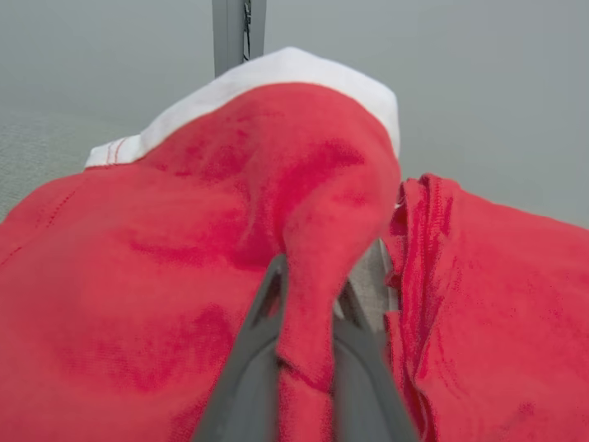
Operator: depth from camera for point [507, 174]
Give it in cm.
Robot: The depth is 55.4 centimeters.
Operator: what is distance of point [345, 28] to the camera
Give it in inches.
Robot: Around 18.9 inches.
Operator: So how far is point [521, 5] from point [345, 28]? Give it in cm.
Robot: Approximately 19.1 centimeters.
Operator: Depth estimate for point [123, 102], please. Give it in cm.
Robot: 60.1 centimeters.
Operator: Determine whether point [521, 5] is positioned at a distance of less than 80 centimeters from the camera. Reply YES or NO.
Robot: YES
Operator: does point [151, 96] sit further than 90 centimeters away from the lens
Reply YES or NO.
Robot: NO
